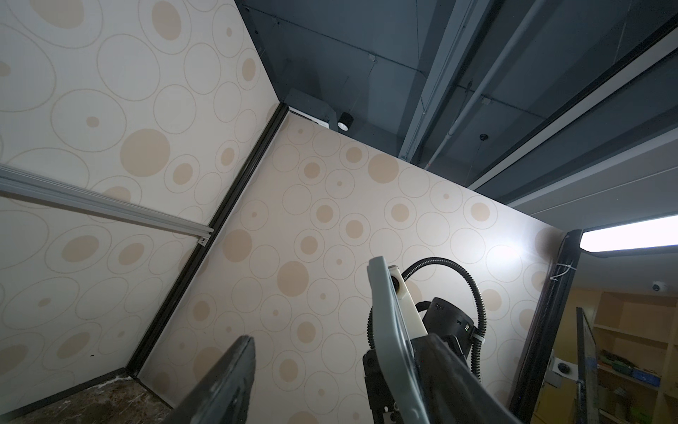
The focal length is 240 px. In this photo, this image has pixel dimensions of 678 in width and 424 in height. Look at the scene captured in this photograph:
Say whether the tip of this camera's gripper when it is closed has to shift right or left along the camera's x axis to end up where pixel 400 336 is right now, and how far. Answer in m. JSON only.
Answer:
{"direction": "right", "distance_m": 0.029}

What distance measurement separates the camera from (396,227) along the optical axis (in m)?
0.78

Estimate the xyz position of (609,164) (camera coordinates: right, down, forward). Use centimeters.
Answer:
(206.4, -33.2, 178.6)

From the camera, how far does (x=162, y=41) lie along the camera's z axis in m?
0.47

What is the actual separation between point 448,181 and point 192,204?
0.81m

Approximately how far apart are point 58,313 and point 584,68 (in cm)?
343.6

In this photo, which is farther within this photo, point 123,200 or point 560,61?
point 560,61

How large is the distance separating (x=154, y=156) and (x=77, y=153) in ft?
0.44

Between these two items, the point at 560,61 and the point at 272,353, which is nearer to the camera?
the point at 272,353

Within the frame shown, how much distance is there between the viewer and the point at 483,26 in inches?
86.91

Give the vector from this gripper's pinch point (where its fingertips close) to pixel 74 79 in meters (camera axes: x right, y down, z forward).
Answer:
(-0.418, -0.248, 0.283)

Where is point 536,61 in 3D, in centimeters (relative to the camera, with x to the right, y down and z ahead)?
(185.8, -130.6, 219.6)

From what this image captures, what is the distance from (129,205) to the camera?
0.51m

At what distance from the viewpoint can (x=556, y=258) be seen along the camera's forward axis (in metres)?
0.70

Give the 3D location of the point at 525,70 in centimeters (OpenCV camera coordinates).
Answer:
(184.2, -128.6, 230.3)

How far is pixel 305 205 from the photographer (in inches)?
32.44

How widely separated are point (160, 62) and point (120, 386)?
76.8 cm

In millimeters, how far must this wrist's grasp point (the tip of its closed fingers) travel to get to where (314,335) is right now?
706

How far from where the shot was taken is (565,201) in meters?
2.34

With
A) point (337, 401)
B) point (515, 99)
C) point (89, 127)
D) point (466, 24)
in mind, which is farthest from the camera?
point (515, 99)

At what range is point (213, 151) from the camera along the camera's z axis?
702 millimetres

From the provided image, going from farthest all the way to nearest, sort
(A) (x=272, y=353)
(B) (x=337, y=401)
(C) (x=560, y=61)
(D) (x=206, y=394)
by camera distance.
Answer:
(C) (x=560, y=61), (A) (x=272, y=353), (B) (x=337, y=401), (D) (x=206, y=394)

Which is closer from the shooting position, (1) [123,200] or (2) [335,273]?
(1) [123,200]

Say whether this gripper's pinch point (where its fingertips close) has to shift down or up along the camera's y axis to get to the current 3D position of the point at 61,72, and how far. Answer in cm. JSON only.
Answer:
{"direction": "up", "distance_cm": 25.0}

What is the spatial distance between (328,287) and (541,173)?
3129mm

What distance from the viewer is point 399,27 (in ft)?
8.26

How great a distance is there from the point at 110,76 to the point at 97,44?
0.147 ft
